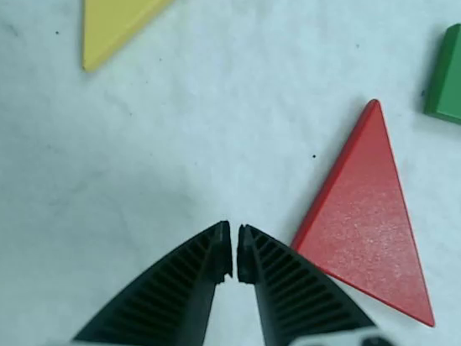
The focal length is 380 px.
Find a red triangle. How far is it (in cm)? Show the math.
Pixel: (369, 222)
Endpoints: (292, 241), (408, 211)
Span in pixels = sqrt((408 - 292)^2 + (241 - 211)^2) = 120 px
Real span ≈ 4.5 cm
Depth = focal length * real span / span in pixels = 380 * 4.5 / 120 = 14.2 cm
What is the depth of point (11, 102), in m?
0.138
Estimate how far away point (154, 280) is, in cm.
9.7
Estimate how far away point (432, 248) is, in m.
0.151
